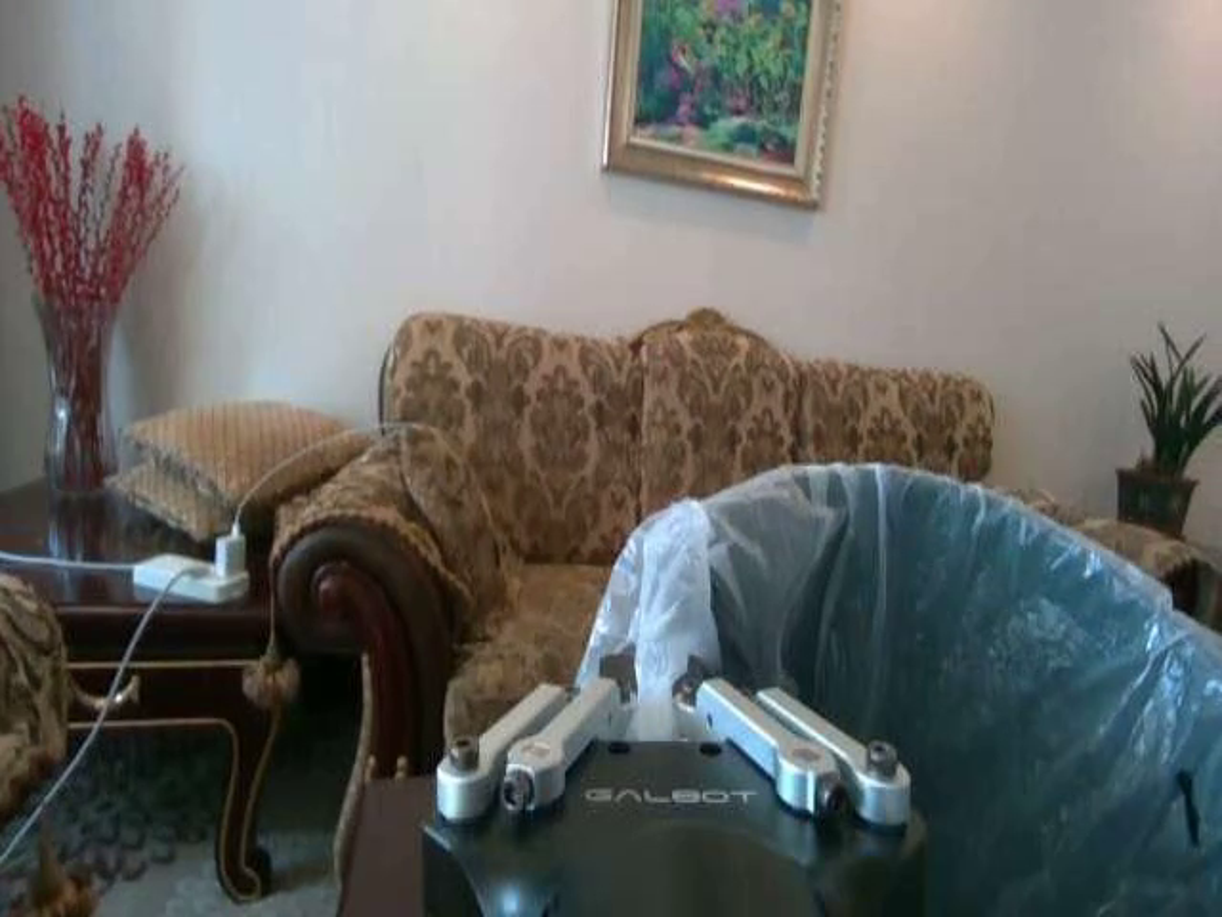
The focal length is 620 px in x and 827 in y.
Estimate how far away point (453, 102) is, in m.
1.902
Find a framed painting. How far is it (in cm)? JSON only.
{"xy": [724, 86], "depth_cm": 207.1}
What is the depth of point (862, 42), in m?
2.173
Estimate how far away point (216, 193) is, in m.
1.787
